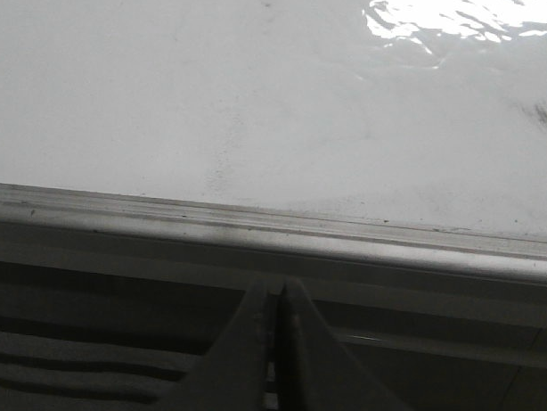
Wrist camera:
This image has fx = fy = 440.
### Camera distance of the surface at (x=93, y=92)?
224 millimeters

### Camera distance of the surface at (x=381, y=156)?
200 millimeters

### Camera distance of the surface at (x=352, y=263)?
195 millimeters

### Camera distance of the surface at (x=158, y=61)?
221 millimeters

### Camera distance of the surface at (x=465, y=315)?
191 millimeters

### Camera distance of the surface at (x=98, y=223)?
210 millimeters

